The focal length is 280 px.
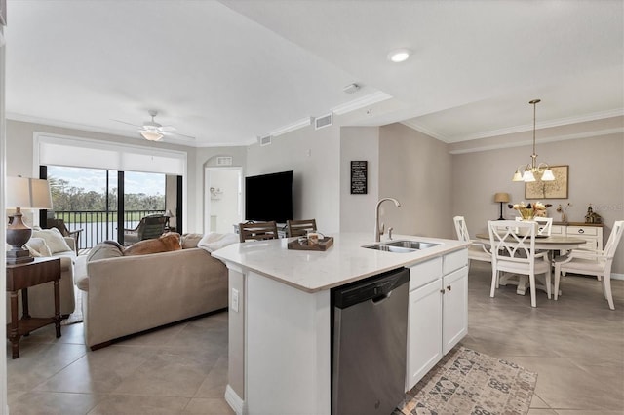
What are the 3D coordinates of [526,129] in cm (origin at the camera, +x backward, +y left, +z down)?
(-517, -393, -144)

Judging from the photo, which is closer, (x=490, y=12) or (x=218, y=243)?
(x=490, y=12)

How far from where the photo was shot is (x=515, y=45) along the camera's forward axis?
206cm

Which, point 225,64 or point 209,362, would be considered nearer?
point 209,362

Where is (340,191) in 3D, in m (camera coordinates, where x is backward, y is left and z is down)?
(-4.48, -0.46, -0.26)

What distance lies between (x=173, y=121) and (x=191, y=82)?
6.46 ft

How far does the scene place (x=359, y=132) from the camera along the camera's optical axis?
4473mm

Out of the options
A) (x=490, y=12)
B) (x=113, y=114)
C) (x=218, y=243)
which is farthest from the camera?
(x=113, y=114)

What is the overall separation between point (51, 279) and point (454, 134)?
6.61 m

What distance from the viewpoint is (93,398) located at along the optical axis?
5.85 feet

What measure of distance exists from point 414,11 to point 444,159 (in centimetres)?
496

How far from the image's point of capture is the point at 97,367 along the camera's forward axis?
2104mm

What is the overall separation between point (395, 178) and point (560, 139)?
10.5 ft

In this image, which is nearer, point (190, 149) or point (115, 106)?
point (115, 106)

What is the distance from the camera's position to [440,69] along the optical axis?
2473 millimetres

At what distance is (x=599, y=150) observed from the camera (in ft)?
15.8

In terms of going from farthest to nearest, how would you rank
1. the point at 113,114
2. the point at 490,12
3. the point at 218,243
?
the point at 113,114 → the point at 218,243 → the point at 490,12

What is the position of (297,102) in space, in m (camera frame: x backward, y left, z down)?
(-4.20, 0.21, -1.56)

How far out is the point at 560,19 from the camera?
1776 mm

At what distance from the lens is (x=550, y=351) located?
2363 mm

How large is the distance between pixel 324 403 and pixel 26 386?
82.6 inches

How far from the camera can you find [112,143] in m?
5.81

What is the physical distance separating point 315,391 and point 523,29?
8.22ft
